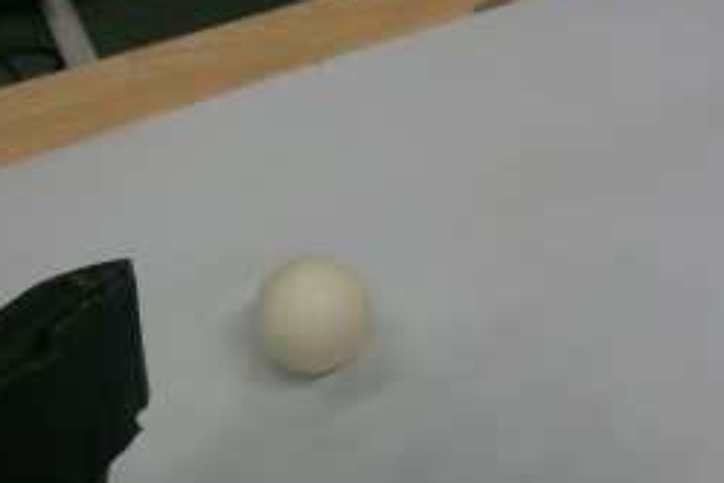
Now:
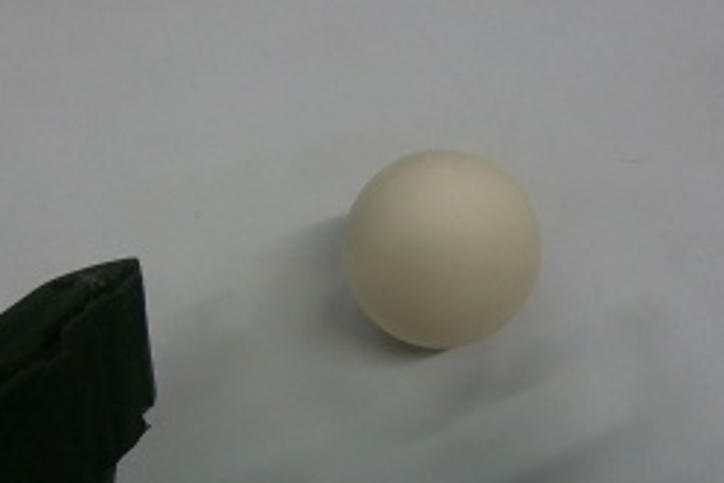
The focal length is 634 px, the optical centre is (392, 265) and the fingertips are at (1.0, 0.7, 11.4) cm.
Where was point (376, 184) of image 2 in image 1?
[269, 281]
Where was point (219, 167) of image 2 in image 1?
[175, 279]
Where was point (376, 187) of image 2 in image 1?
[269, 282]
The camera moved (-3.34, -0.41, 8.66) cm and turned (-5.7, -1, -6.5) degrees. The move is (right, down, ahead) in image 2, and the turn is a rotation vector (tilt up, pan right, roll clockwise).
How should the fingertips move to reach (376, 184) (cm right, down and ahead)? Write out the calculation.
Match in image 1: (269, 281)
Lens distortion: small
Without the rotation = (269, 281) rotated by (5.7, 1, 6.5) degrees = (283, 205)
Parallax in x = 283 - 376 = -93 px
Pixels from centre = 283 - 392 = -109 px
Depth = (focal length * move right - pixels from centre * move ahead) / parallax = (634 * (-3.34) - (-109) * 8.66) / (-93) = (-2117.56 - (-943.94)) / (-93) = -1173.62 / (-93) = 12.6 cm
Right of the camera = (x - centre x) * depth / focal length = (376 - 392) * 12.6 / 634 = -0.3 cm
Down from the camera = (y - centre y) * depth / focal length = (184 - 265) * 12.6 / 634 = -1.6 cm
Offset = (right, down, depth) - fingertips = (-0.3, -1.6, 12.6) - (1.0, 0.7, 11.4) = (-1.3, -2.3, 1.2) cm
Between the fingers? no
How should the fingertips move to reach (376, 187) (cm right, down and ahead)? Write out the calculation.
Match in image 1: (269, 282)
Lens distortion: small
Without the rotation = (269, 282) rotated by (5.7, 1, 6.5) degrees = (282, 206)
Parallax in x = 282 - 376 = -94 px
Pixels from centre = 282 - 392 = -110 px
Depth = (focal length * move right - pixels from centre * move ahead) / parallax = (634 * (-3.34) - (-110) * 8.66) / (-94) = (-2117.56 - (-952.6)) / (-94) = -1164.96 / (-94) = 12.4 cm
Right of the camera = (x - centre x) * depth / focal length = (376 - 392) * 12.4 / 634 = -0.3 cm
Down from the camera = (y - centre y) * depth / focal length = (187 - 265) * 12.4 / 634 = -1.5 cm
Offset = (right, down, depth) - fingertips = (-0.3, -1.5, 12.4) - (1.0, 0.7, 11.4) = (-1.3, -2.2, 1.0) cm
Between the fingers? no
